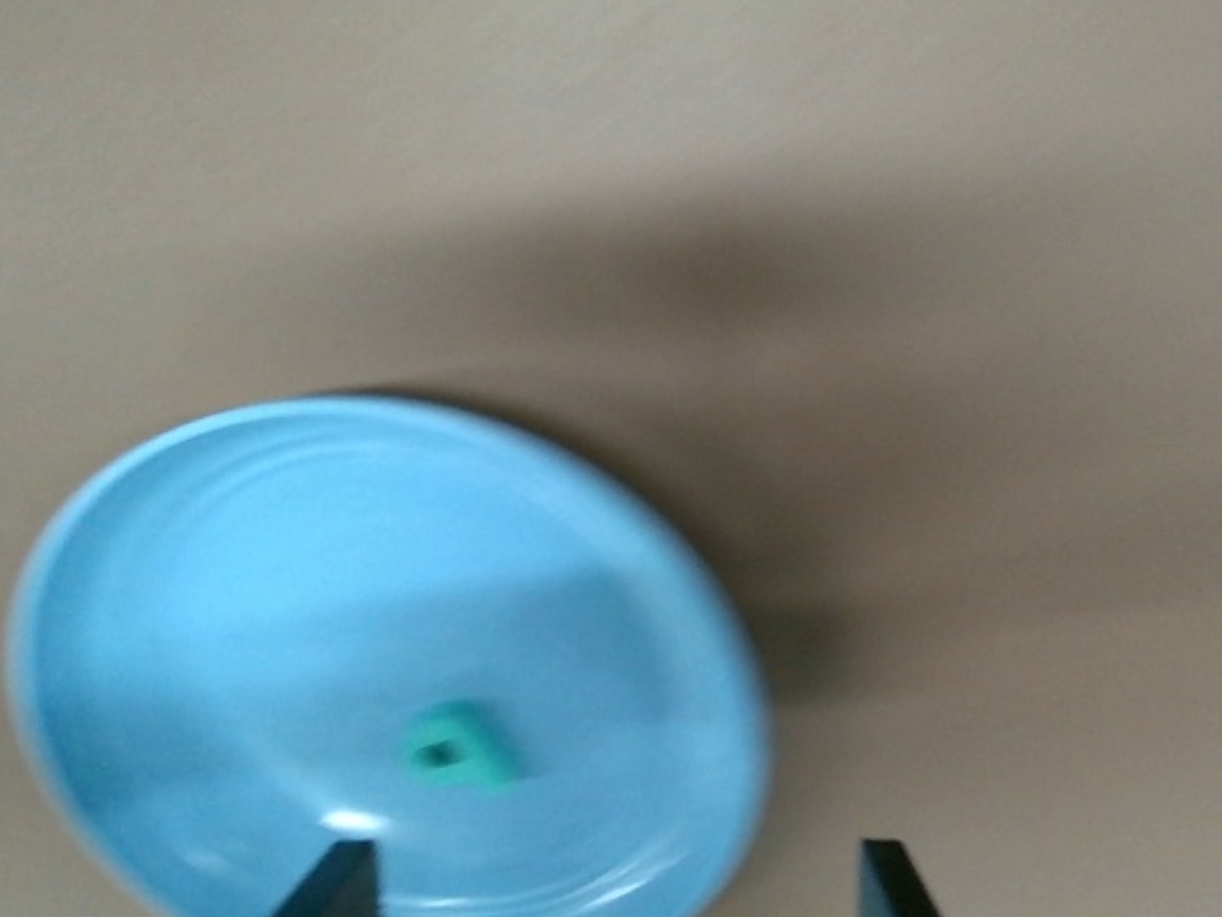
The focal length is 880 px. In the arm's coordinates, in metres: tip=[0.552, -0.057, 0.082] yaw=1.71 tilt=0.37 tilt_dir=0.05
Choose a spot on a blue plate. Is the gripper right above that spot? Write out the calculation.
Blue plate: at (198, 546)
Where the gripper would land: (647, 631)
Gap right in the picture ≈ -0.119 m
Gap up in the picture ≈ 0.026 m
Picture right, in the arm's axes = (cos(yaw), sin(yaw)) = (cos(1.71), sin(1.71)) = (-0.139, 0.990)
Picture up, in the arm's axes = (-sin(yaw), cos(yaw)) = (-0.990, -0.139)
Move = gap right × picture right + gap up × picture up = -0.119 × (-0.139, 0.990) + 0.026 × (-0.990, -0.139) = (-0.009, -0.121) m
New position = tip + move = (0.552, -0.057) + (-0.009, -0.121) = (0.543, -0.178) m
Length of the move = √((-0.009)² + (-0.121)²) = 0.121 m
Lined up (within 0.02 m)? 0.121 ≥ 0.02, so no
